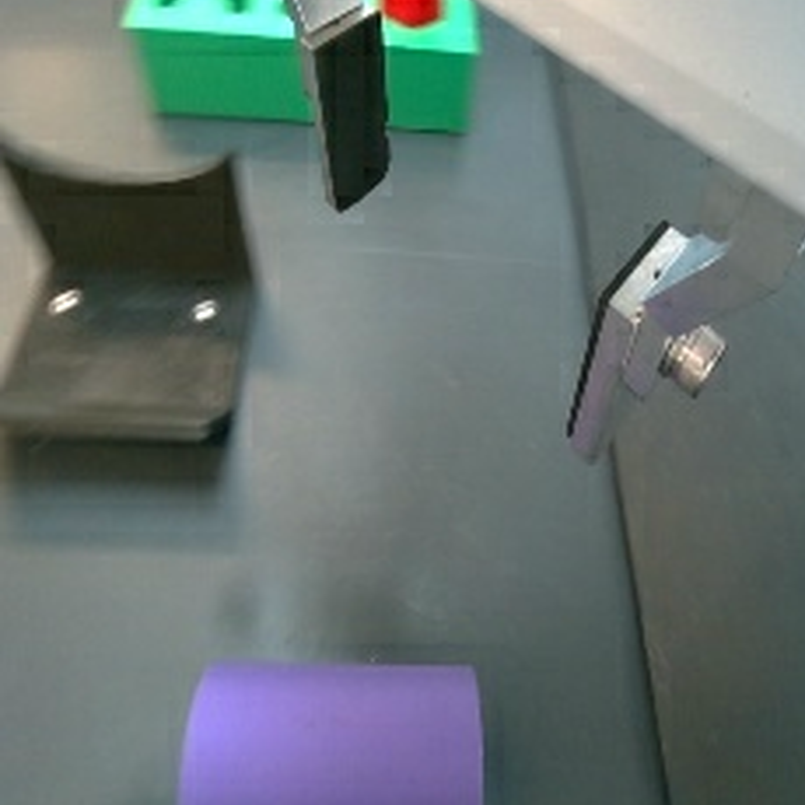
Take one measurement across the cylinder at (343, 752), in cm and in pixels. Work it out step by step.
Actual size ≈ 9.9 cm
Opposite edges: (183, 752), (481, 752)
Size in the image = 481 - 183 = 298 px
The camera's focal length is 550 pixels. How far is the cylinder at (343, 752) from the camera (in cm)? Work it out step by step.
Depth = focal length * actual size / size in the image = 550 * 9.9 / 298 = 18.3 cm
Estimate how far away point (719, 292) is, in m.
0.10
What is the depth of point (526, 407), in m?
0.31
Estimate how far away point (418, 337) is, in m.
0.32
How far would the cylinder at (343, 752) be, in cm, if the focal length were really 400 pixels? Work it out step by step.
Depth = focal length * actual size / size in the image = 400 * 9.9 / 298 = 13.3 cm
